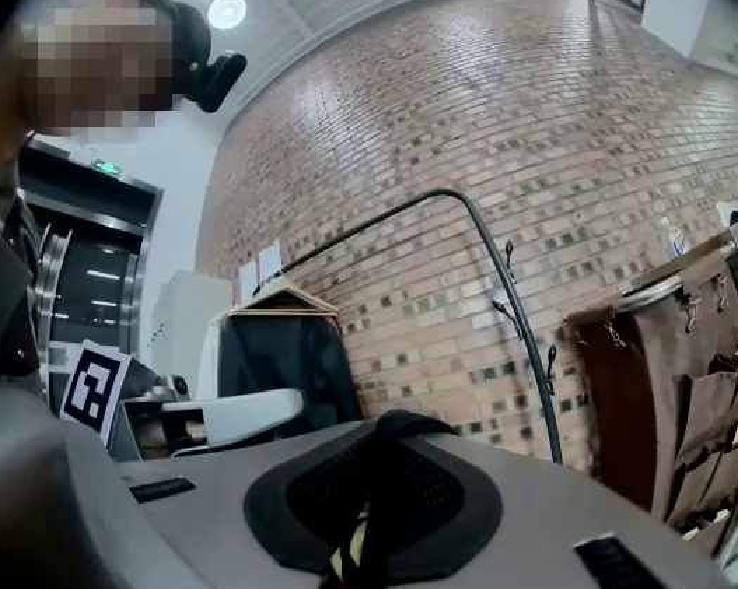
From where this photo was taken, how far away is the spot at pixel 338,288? 99.0 centimetres.
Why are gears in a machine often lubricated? Lubrication reduces friction and wear between the gear teeth.
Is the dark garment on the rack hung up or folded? Hung up
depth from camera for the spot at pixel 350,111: 124.9 centimetres.
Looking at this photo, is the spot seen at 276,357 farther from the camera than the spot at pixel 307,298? No.
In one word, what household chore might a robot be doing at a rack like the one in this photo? Hanging
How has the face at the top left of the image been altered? It is pixelated
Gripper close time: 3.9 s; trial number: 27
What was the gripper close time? The gripper close time was 3.9 s.
